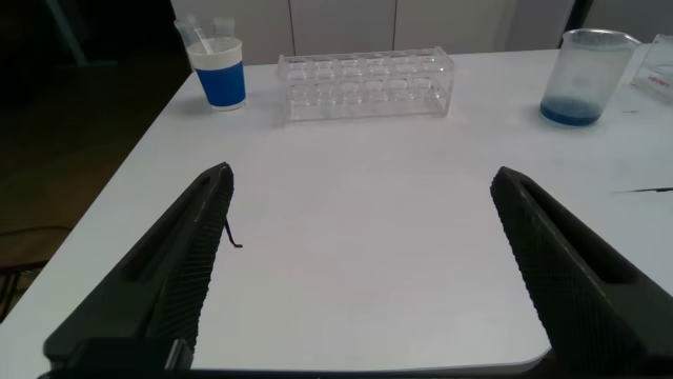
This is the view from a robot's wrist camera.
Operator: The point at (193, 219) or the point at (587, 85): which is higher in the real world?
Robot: point at (193, 219)
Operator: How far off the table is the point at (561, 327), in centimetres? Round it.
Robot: 17
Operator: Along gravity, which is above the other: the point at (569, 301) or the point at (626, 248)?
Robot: point at (569, 301)
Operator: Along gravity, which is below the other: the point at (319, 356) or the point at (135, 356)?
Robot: point at (319, 356)
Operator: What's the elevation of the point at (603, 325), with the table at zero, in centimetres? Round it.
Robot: 18
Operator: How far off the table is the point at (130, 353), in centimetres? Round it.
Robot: 19
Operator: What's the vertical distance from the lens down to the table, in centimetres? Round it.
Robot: 25
